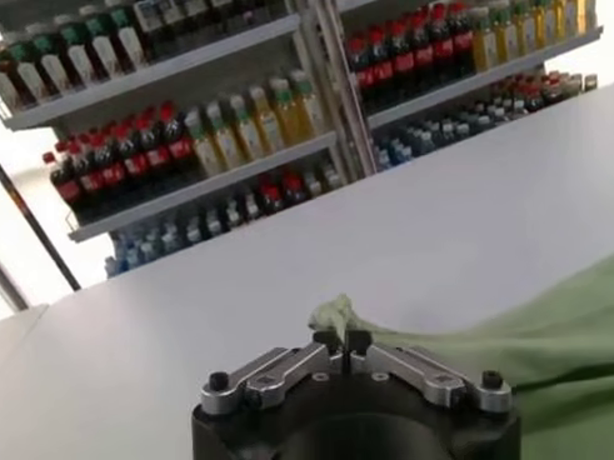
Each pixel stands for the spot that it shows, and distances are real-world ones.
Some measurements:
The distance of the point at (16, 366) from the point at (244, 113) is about 0.952 m.
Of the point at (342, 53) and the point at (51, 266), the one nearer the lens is the point at (342, 53).
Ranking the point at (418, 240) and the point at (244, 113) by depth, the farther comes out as the point at (244, 113).
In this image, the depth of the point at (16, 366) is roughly 0.484 m.
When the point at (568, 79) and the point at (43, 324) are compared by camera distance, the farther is the point at (568, 79).
